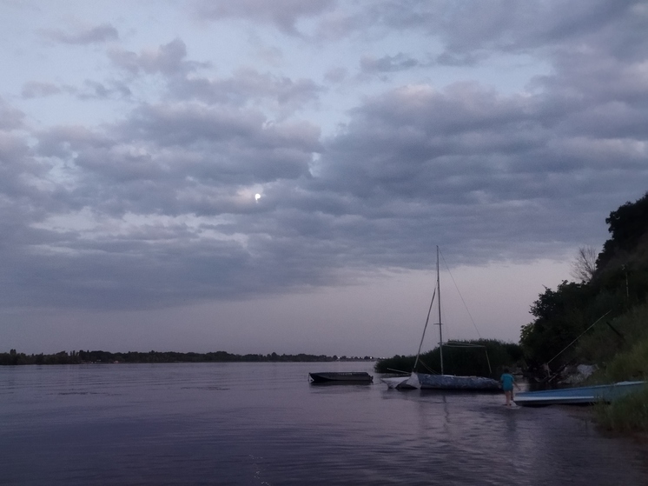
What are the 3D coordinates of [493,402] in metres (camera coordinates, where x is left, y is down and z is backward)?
(-10.85, 10.15, -40.81)

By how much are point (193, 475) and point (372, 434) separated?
30.9ft

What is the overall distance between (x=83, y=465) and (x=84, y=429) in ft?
34.1

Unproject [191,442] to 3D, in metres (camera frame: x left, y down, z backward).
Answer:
(4.81, 7.23, -23.22)

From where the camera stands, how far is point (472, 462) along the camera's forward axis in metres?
17.2

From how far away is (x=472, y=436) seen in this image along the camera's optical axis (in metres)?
22.8

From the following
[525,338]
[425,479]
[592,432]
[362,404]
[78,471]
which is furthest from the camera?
[525,338]

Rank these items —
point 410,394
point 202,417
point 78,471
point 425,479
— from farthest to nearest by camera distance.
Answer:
1. point 410,394
2. point 202,417
3. point 78,471
4. point 425,479

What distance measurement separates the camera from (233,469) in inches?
682

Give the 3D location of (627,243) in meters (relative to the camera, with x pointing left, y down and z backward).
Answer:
(-32.13, 0.00, -67.62)

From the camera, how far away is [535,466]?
53.8ft

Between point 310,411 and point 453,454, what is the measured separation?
1786cm

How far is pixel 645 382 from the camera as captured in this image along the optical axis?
2045cm

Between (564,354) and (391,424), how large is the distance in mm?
34818

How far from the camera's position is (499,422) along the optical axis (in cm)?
2728

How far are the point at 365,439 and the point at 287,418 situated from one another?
9.39m

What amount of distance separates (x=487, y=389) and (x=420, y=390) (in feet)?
18.5

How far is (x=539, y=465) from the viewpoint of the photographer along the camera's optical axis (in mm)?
16531

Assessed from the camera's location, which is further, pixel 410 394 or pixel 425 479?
pixel 410 394

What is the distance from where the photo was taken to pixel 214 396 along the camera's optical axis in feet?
164

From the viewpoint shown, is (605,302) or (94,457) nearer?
(94,457)

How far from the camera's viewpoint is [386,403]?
4091cm

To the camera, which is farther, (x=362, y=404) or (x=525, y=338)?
(x=525, y=338)
